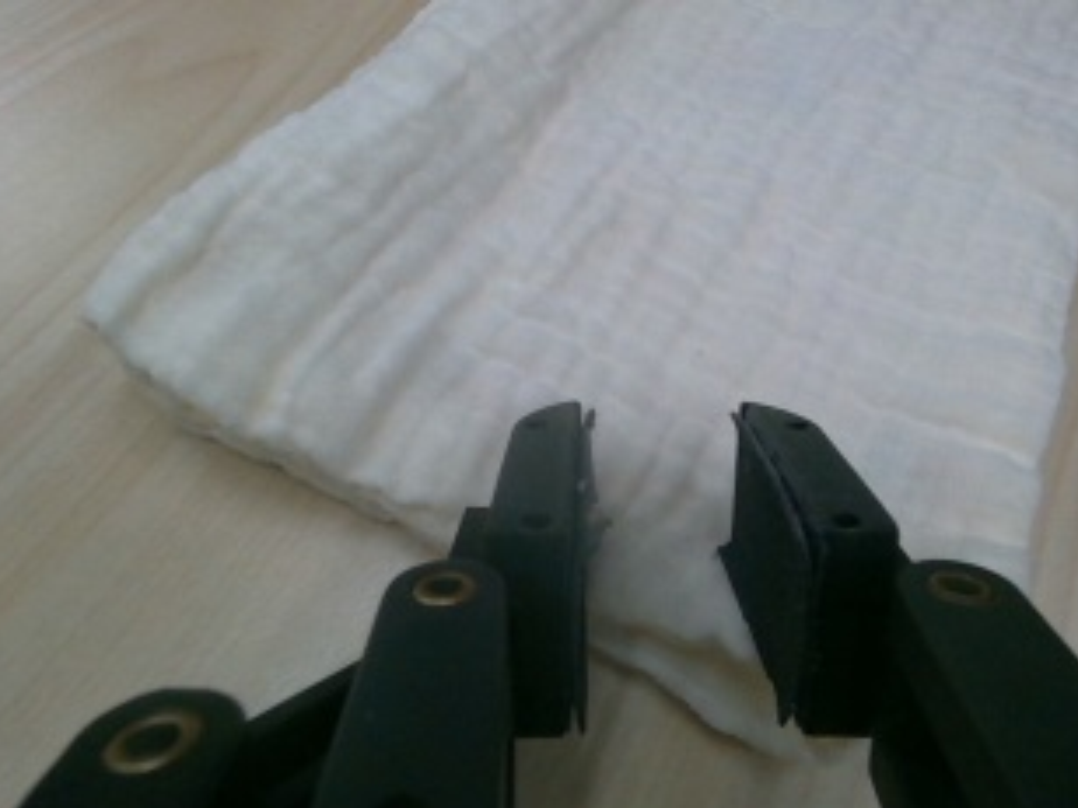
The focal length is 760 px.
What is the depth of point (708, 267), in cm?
13.9
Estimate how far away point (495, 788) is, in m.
0.048
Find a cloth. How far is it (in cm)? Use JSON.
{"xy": [666, 208], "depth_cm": 14.5}
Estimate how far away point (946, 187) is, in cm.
15.8
